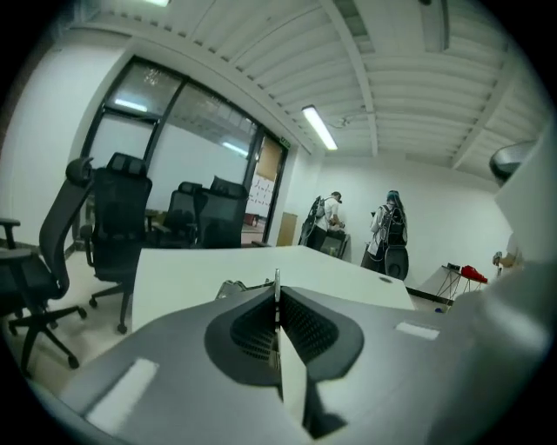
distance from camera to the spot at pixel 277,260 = 0.51 m
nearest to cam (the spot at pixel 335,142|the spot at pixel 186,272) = The spot at pixel 186,272
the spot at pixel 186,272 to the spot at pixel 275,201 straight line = 2.97 m
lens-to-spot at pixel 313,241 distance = 2.38 m
